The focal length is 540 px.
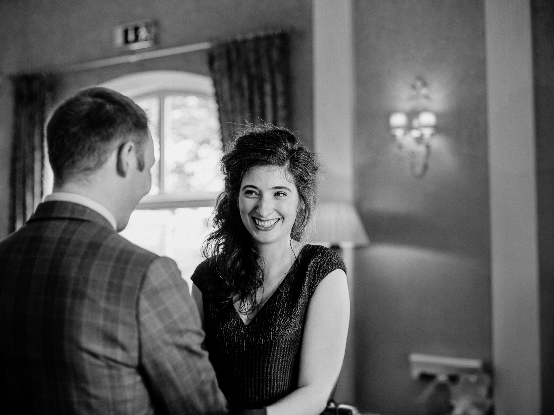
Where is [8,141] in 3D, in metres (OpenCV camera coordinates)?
(-3.12, -0.77, 6.20)

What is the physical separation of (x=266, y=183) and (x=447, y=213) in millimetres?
2711

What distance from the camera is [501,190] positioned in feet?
13.0

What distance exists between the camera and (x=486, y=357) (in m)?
3.99

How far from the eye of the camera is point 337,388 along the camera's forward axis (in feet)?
14.0

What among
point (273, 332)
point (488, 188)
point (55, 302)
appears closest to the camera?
point (55, 302)

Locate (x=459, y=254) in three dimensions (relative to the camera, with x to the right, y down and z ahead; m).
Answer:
(1.37, 0.36, 4.09)

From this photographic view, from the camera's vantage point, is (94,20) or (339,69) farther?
(94,20)

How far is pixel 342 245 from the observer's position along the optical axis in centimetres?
412

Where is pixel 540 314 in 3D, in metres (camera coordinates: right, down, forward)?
(1.85, 0.75, 3.83)

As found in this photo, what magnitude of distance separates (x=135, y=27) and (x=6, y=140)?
7.02ft

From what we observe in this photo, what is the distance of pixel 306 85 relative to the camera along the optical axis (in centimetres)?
471

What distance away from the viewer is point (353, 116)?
4.49 m

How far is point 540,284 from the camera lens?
151 inches

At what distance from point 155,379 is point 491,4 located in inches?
156

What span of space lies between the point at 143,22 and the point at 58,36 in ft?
3.98

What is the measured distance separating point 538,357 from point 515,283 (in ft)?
1.75

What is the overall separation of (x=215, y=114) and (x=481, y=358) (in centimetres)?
330

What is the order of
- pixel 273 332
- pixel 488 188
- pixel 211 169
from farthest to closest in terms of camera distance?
pixel 211 169 > pixel 488 188 > pixel 273 332

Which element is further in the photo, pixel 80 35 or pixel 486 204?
pixel 80 35

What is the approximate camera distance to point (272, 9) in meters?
4.88

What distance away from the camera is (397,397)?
421 centimetres
